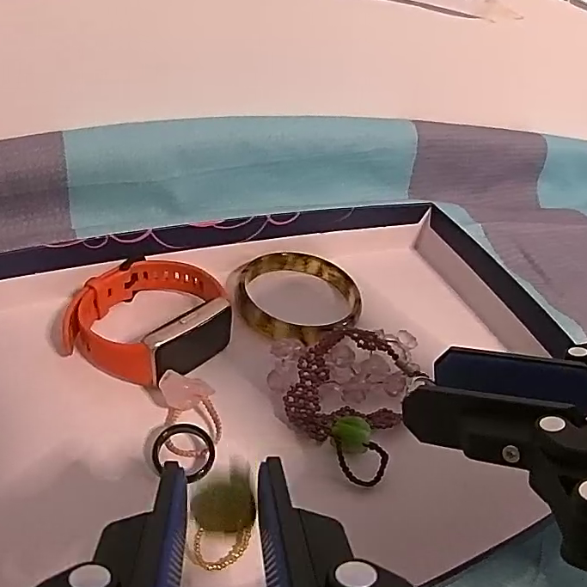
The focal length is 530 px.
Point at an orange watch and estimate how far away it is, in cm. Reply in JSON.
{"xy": [182, 343], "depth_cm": 20.4}
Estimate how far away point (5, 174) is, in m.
0.280
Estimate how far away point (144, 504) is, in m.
0.174
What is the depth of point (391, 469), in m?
0.191
